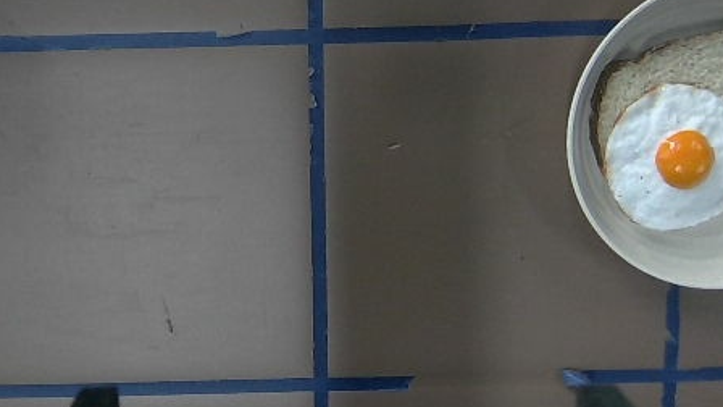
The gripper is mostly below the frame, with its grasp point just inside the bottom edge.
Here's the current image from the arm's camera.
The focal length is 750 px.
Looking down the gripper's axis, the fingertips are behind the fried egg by 30.4 cm.
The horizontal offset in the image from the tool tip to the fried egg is 22.7 cm right.
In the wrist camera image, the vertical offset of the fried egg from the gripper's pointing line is 1.6 cm up.
